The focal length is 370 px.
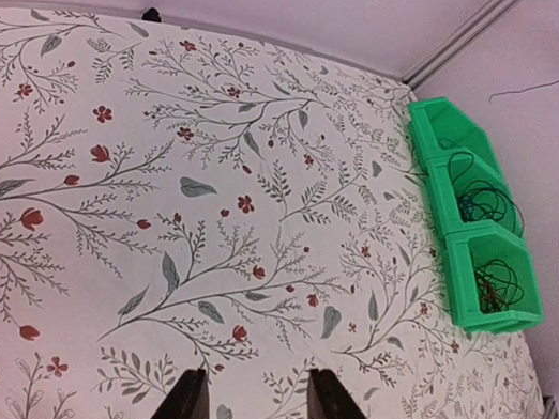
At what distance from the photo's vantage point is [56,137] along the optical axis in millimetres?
233

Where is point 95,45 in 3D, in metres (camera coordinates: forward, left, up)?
(0.289, 0.171, 0.155)

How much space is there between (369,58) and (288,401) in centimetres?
59.2

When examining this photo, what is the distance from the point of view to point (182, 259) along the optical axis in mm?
253

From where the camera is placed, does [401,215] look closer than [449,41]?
Yes

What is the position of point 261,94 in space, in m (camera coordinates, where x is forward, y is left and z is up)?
(0.391, 0.019, 0.127)

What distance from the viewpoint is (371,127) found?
0.50m

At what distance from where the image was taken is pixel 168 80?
12.68 inches

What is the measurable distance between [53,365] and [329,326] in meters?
0.22

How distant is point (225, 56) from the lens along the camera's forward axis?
0.39 metres

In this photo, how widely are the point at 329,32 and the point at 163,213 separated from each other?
1.380ft

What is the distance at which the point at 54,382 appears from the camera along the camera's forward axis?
0.549ft

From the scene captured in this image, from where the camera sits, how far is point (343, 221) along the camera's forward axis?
1.221 ft

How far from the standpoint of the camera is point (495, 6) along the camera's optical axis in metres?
0.55

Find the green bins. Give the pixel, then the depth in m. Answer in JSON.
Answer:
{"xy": [422, 135], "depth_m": 0.519}

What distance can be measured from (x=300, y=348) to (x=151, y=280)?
12.8 cm

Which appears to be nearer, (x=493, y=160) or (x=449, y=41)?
(x=493, y=160)
